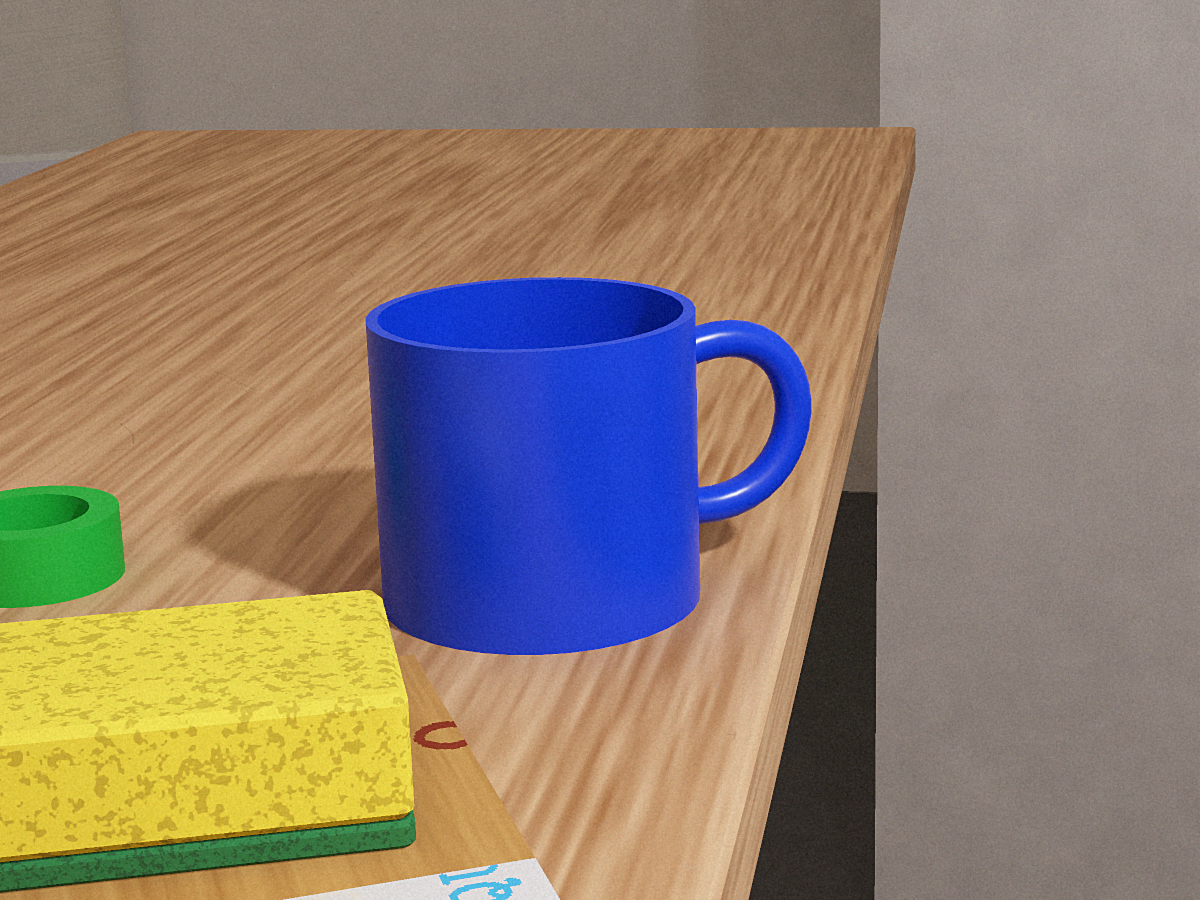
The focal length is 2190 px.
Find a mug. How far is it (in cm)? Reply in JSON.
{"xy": [555, 458], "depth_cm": 52.5}
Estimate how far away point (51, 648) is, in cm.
46.0
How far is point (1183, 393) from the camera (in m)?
2.035
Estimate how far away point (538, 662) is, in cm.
53.5
